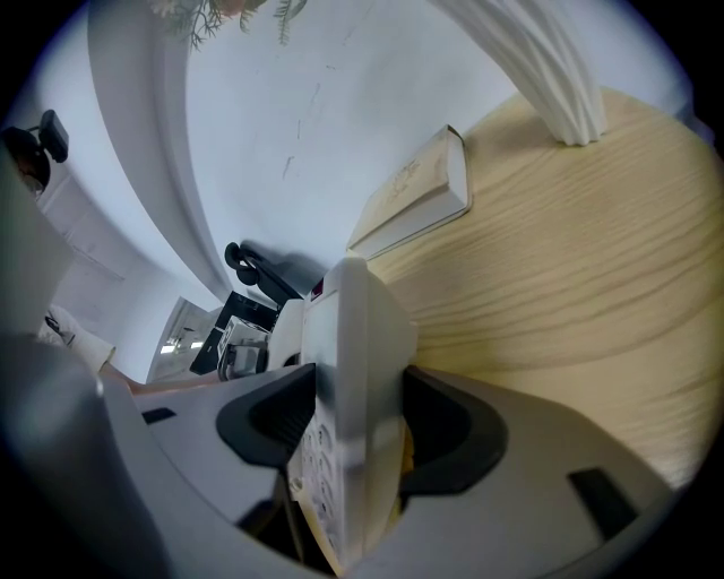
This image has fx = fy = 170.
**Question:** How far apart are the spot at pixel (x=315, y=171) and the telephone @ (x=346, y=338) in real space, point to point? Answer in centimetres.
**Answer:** 40.5 centimetres

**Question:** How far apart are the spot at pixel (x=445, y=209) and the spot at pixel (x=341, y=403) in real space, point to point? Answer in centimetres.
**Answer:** 18.9 centimetres

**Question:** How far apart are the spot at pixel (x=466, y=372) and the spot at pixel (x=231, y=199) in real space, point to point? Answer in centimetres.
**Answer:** 73.6 centimetres

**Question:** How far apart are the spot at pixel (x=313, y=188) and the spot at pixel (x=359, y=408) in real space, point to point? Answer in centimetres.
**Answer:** 45.5 centimetres

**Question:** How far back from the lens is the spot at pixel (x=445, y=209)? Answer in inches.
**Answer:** 6.3 inches

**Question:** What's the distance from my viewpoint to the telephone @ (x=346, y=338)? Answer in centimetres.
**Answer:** 7.5 centimetres

